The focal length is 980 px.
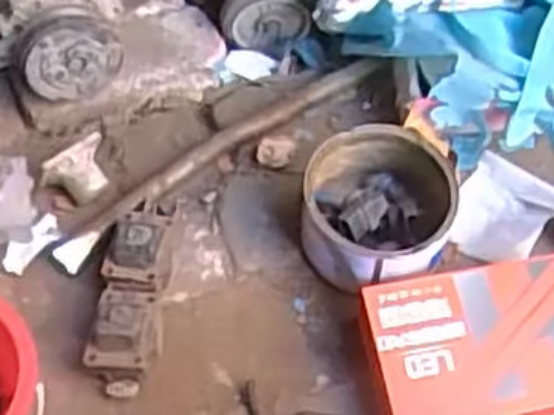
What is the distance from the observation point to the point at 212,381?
940mm

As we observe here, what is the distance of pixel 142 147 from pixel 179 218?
0.105 m

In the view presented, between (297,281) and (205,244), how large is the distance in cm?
10.3

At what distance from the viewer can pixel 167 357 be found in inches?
37.64

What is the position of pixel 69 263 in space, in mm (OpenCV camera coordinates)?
(-200, 53, 1012)

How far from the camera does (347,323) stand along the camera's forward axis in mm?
989

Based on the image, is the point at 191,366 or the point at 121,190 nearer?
the point at 191,366

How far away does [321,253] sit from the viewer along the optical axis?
0.962 metres

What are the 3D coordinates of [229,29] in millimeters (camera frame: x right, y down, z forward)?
(-55, -208, 1156)

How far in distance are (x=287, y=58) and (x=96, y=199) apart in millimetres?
282

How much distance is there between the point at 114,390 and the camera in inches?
37.02

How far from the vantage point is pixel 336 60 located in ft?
3.811

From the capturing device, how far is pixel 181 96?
1126 mm

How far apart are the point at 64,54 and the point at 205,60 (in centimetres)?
17.8

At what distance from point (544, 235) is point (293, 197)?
267 millimetres

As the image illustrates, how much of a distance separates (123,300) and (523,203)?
0.426 metres

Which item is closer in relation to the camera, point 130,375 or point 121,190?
point 130,375

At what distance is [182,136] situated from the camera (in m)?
1.092

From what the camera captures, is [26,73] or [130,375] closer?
[130,375]

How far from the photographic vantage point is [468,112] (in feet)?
3.484

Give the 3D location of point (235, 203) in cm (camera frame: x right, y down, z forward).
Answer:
(-4.2, -0.5, 105.2)
